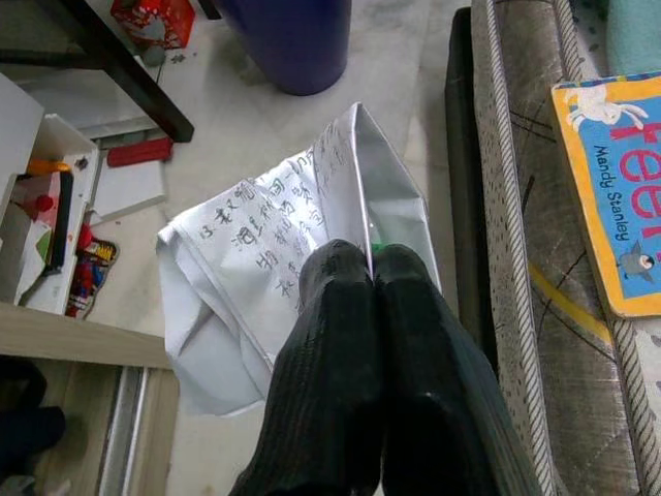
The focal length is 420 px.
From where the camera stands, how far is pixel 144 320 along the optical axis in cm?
80.7

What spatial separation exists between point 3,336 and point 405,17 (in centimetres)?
94.7

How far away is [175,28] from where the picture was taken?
983 millimetres

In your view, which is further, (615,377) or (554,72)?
(554,72)

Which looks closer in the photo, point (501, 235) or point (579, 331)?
point (579, 331)

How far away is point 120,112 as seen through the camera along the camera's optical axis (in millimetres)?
893

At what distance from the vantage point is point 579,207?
0.284 m

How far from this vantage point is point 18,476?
62.1cm

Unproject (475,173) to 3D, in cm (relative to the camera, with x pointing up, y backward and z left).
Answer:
(9.6, -56.3, -19.6)

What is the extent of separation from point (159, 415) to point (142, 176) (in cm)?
49.4

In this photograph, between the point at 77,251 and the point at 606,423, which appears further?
the point at 77,251

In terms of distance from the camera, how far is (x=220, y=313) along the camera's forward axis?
0.400 feet

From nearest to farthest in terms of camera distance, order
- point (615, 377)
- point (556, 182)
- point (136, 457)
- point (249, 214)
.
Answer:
point (249, 214)
point (615, 377)
point (556, 182)
point (136, 457)

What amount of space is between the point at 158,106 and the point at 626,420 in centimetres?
86.5

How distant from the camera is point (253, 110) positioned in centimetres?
92.8

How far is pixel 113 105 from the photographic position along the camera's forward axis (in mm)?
897

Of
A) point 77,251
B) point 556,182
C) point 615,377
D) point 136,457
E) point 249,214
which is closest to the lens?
point 249,214

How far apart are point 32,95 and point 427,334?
3.757 feet

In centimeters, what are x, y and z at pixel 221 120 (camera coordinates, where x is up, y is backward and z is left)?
(27.7, -93.2, 24.4)

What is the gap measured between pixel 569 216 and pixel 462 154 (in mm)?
323

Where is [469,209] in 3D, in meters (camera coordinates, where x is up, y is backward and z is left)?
(0.047, -0.562, -0.187)

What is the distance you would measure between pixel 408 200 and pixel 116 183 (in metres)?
0.915

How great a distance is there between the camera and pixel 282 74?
84.9 centimetres
